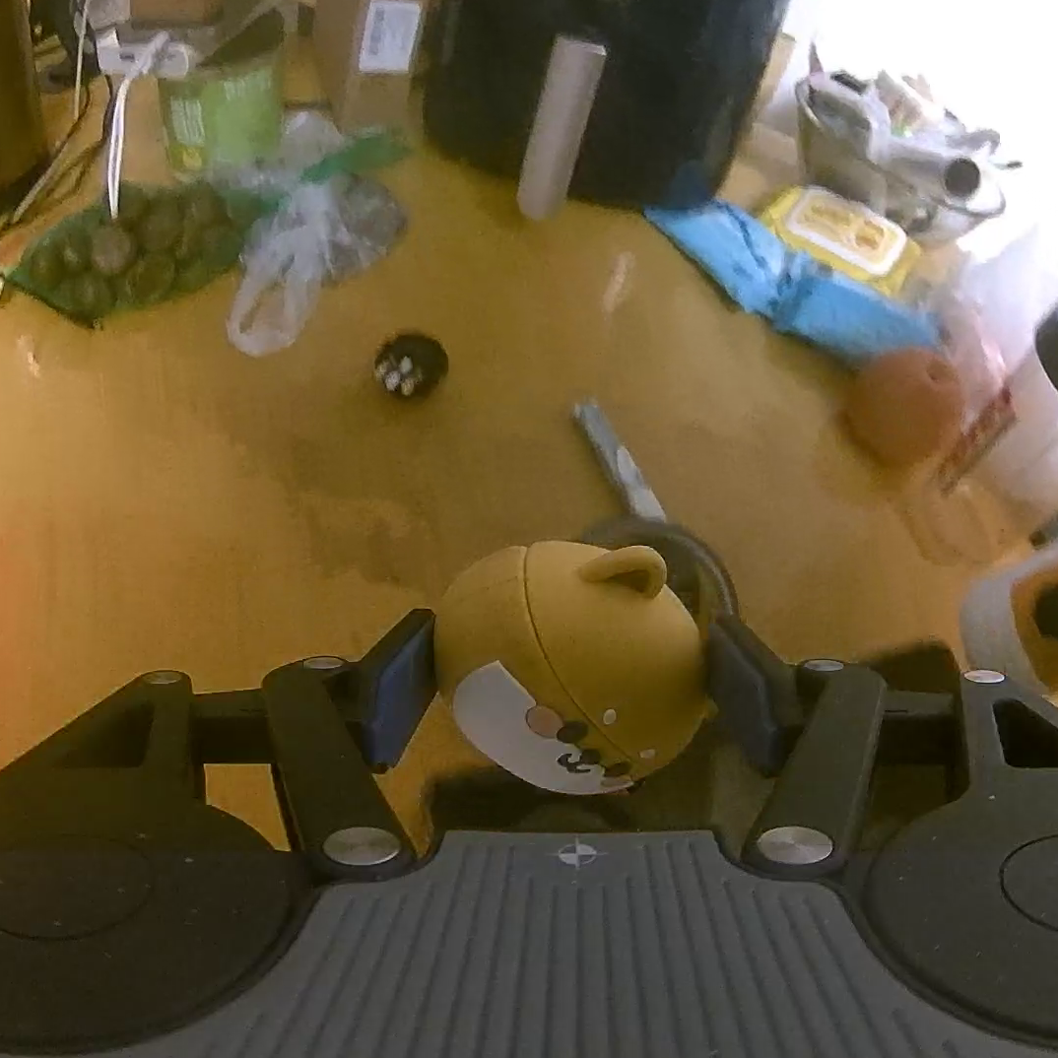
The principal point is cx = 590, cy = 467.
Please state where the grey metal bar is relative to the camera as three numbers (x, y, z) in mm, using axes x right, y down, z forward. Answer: (22, -2, 397)
